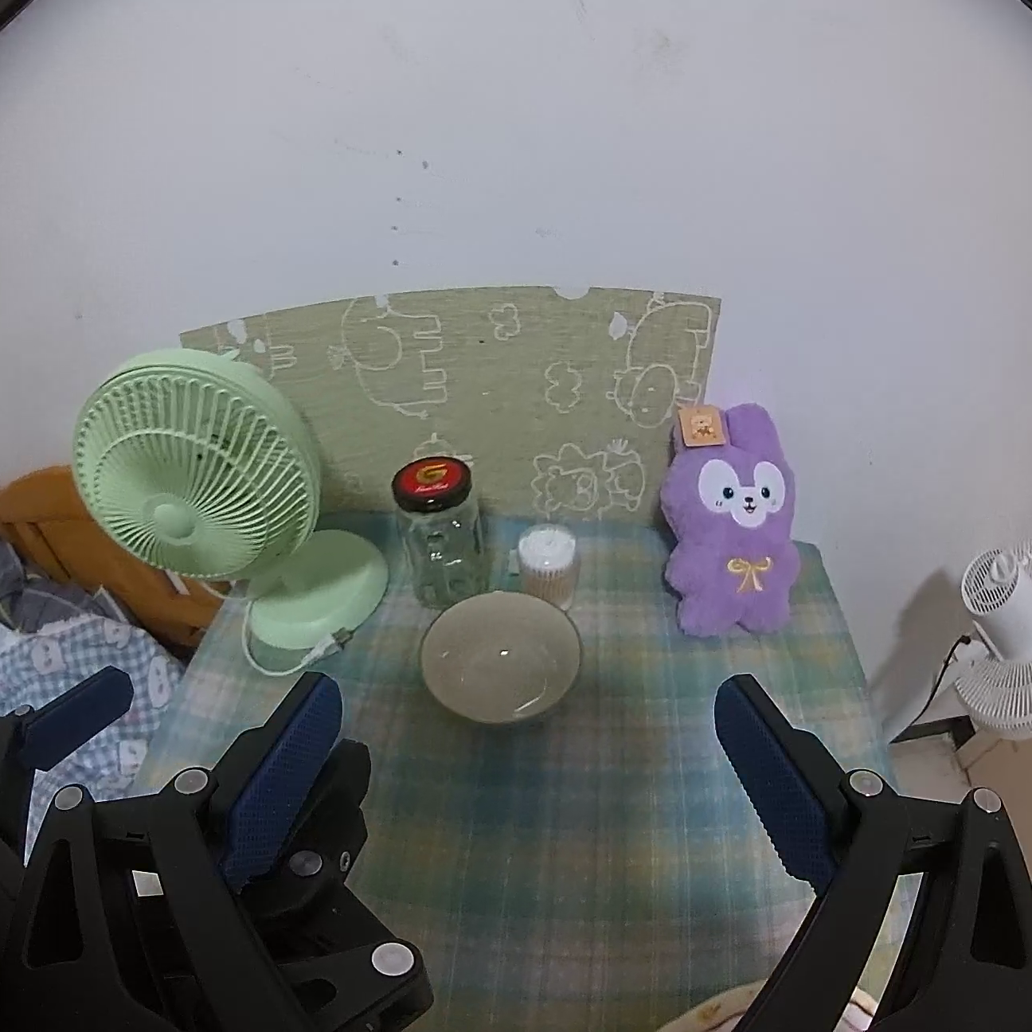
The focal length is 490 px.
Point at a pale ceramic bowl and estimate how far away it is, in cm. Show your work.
Pixel: (499, 658)
Edge pixels: (420, 658), (581, 658)
Apparent size = 581 - 420 = 161 px
Real size: about 12.5 cm
Depth = focal length * real size / apparent size = 490 * 12.5 / 161 = 38.0 cm
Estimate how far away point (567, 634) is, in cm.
38.5
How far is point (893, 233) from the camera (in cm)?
30.2
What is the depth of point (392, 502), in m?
0.584
